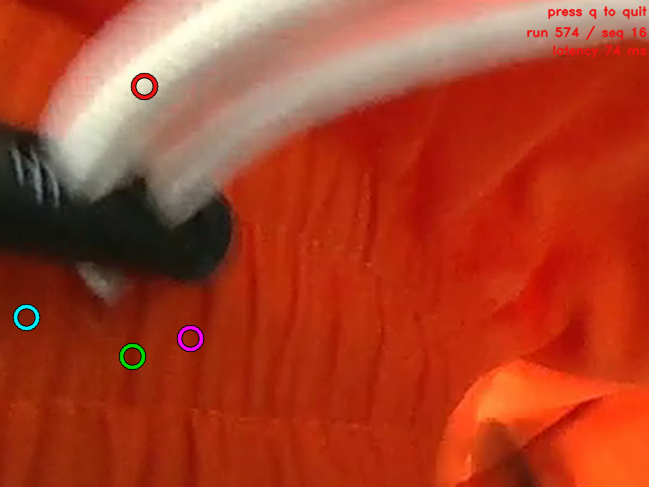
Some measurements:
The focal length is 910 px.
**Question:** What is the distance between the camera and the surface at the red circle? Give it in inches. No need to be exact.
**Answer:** 3 inches

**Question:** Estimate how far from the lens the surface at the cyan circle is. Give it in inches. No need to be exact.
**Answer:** 3 inches

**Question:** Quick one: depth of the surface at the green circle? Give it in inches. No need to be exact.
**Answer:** 3 inches

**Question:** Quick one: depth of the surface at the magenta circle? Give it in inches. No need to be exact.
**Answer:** 4 inches

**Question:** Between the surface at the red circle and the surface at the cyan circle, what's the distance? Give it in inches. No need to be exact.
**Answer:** 1 inch

